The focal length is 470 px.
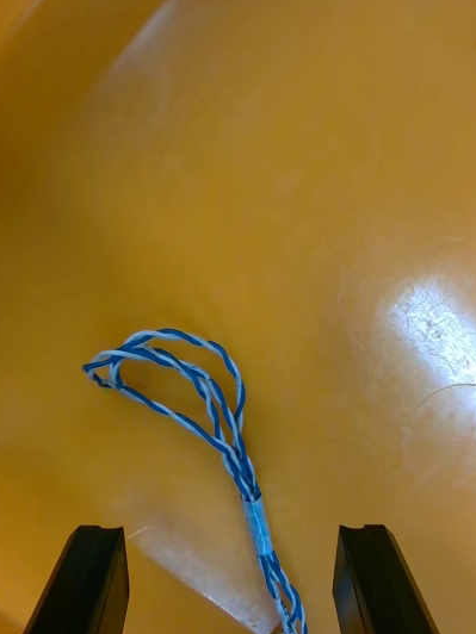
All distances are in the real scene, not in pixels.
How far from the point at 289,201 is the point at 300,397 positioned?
0.05 m

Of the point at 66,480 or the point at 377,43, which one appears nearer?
the point at 377,43

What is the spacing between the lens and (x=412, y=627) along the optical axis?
7.8cm

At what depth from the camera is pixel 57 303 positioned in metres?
0.12

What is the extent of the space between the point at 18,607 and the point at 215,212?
0.428 feet

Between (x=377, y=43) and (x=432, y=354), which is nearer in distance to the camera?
(x=377, y=43)

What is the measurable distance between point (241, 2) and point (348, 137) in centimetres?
3.8

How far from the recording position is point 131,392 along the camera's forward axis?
0.12m

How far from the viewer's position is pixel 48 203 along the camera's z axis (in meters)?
0.11

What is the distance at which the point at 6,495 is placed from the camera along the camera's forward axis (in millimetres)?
130

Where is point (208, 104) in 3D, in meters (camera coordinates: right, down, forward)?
(-0.007, -0.049, 0.107)

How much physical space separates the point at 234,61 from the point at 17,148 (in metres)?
0.05

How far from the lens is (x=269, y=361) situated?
0.12m

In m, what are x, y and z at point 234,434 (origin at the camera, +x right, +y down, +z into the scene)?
(-0.001, 0.032, 0.128)

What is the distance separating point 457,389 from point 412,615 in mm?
67

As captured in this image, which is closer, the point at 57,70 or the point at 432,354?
the point at 57,70

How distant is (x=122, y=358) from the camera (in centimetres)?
12.1

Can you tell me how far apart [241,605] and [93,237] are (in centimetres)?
11.9

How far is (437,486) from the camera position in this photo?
0.454ft

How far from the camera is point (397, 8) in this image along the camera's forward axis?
105 mm

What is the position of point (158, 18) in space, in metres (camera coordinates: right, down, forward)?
(-0.018, -0.066, 0.102)
